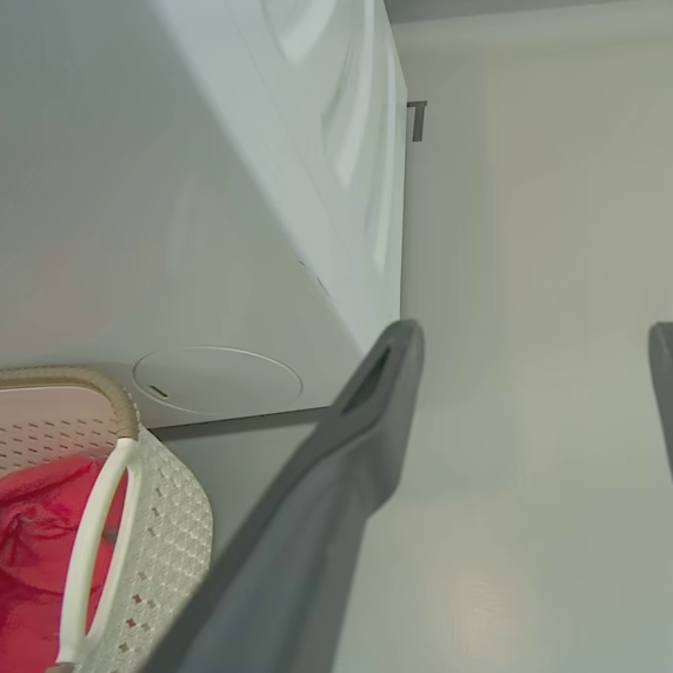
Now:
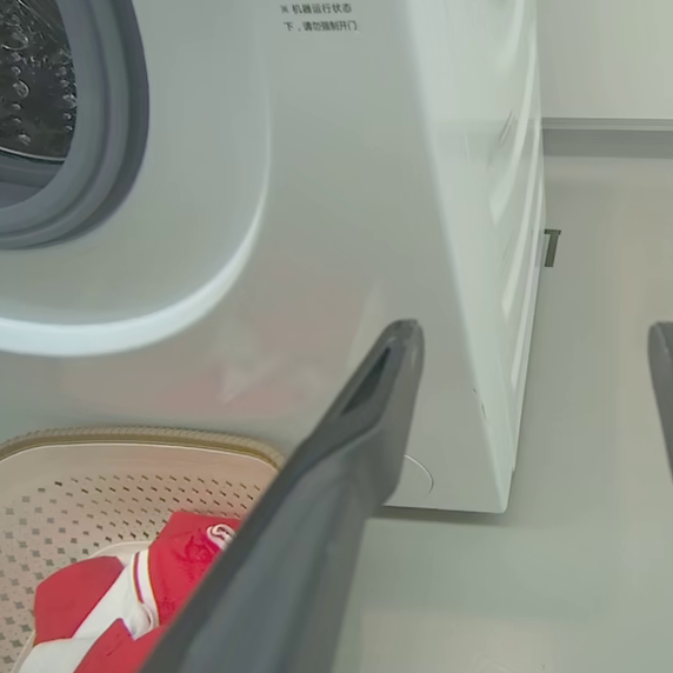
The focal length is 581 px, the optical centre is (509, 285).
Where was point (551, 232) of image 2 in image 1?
[415, 104]
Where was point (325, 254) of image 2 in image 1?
[42, 115]
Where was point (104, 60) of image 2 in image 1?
out of view
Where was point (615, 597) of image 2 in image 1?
[514, 455]
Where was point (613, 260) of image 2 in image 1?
[486, 124]
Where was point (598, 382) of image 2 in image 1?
[480, 251]
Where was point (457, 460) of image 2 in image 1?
[315, 349]
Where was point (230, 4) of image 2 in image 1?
out of view
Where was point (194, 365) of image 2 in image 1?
out of view
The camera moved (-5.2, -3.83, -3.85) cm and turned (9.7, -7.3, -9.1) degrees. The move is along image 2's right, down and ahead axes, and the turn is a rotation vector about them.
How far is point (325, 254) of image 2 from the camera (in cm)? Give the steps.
Match in image 1: (42, 115)
Lens distortion: too large to triangulate
Estimated depth ≈ 29.6 cm
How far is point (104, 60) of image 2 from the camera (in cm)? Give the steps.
Match in image 1: out of view, so can't triangulate
Estimated depth ≈ 25.0 cm
